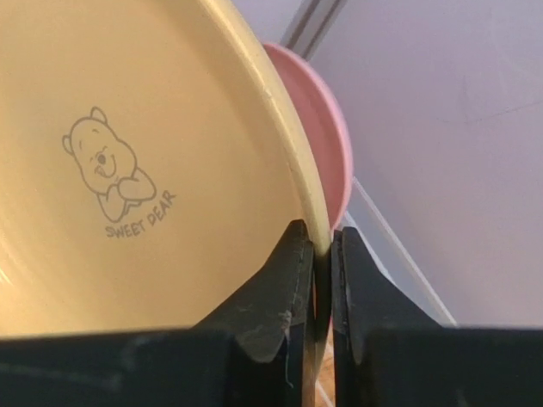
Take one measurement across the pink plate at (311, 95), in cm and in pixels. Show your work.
Physical size ≈ 12.9 cm
Edges: (293, 53), (347, 201)
Size in pixels = sqrt((347 - 293)^2 + (201 - 53)^2) = 158 px
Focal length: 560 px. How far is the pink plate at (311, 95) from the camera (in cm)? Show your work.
Distance = focal length * physical size / size in pixels = 560 * 12.9 / 158 = 45.7 cm
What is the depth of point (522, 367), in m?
0.033
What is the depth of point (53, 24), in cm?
16.3
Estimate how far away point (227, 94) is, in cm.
14.8
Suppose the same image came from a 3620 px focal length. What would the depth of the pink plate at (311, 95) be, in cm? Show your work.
Distance = focal length * physical size / size in pixels = 3620 * 12.9 / 158 = 295.6 cm
